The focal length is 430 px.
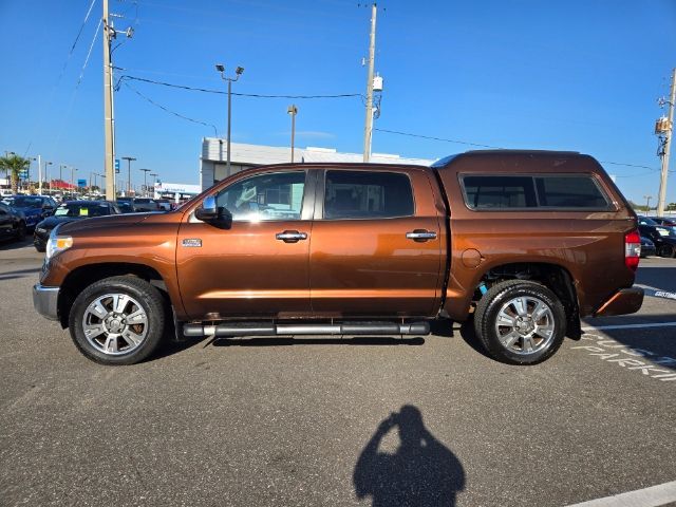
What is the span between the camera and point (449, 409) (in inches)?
132

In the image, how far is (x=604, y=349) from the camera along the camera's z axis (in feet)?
16.1

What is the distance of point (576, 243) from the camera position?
13.5 feet

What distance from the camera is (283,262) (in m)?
3.99

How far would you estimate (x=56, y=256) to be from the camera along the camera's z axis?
4035 millimetres

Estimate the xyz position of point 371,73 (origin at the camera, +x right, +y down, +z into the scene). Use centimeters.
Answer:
(157, -847, 2025)

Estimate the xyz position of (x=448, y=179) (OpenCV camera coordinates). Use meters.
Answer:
(1.13, -0.76, 4.39)

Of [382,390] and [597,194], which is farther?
[597,194]

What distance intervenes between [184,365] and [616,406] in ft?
12.4

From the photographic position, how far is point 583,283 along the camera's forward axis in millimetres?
4188

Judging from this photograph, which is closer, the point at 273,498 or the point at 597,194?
the point at 273,498

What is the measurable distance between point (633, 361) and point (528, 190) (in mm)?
2122

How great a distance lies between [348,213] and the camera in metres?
4.16

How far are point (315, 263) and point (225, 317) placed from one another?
1.03m

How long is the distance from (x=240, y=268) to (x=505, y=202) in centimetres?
272

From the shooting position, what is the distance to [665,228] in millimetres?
16703

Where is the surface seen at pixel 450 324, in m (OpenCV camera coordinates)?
(1.46, 0.93, 5.59)

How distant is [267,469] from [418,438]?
3.41ft

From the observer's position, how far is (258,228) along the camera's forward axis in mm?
4027

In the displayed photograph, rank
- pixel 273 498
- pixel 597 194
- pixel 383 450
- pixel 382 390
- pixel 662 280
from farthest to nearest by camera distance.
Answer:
pixel 662 280 > pixel 597 194 > pixel 382 390 > pixel 383 450 > pixel 273 498

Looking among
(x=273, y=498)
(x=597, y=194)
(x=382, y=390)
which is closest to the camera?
(x=273, y=498)

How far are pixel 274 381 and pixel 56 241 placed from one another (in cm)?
246
